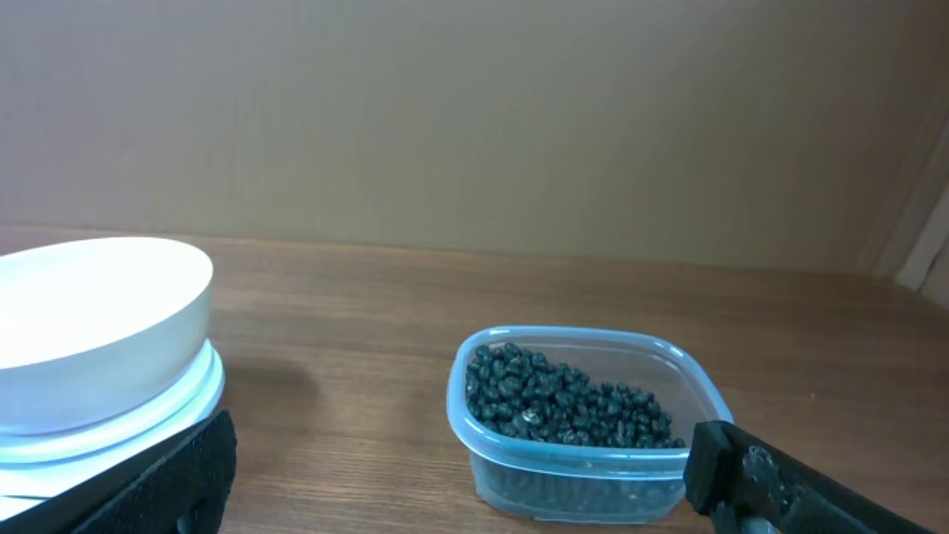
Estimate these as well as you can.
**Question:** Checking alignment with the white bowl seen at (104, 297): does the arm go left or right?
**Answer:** My answer: left.

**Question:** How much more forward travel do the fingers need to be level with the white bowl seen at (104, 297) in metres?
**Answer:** About 0.250 m along the axis.

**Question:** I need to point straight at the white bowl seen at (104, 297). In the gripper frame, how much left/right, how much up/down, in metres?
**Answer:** Go 0.284 m to the left and 0.103 m down.

